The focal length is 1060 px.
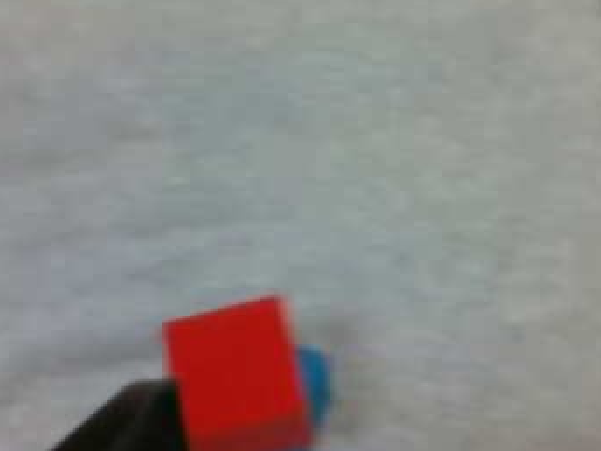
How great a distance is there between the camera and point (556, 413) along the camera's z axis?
1.304 ft

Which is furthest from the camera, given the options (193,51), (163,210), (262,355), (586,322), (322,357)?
(193,51)

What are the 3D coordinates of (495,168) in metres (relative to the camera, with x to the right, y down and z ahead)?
(0.084, -0.025, 0.452)

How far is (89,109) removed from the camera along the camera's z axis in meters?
0.482

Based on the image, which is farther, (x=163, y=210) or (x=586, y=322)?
(x=163, y=210)

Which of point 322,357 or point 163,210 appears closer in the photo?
point 322,357

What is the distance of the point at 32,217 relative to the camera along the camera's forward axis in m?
0.456

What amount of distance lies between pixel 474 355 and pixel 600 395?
0.050 m

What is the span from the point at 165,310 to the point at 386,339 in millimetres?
89

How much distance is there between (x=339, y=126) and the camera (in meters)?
0.468

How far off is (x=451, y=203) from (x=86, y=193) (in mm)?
154

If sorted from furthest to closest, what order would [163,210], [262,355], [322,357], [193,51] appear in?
[193,51], [163,210], [322,357], [262,355]

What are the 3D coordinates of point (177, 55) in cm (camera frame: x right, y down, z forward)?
(-5.6, -7.8, 49.3)

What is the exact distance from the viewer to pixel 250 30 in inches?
19.62

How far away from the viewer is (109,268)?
0.441 meters

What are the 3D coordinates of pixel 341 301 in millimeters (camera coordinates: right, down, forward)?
(16, 31, 427)

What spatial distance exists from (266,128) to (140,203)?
63mm

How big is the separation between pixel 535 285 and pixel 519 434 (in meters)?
0.063

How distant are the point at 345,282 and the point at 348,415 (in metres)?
0.056

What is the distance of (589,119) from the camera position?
0.462 m

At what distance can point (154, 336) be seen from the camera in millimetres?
425

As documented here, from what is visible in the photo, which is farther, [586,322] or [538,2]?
[538,2]

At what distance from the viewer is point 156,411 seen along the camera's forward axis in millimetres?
109
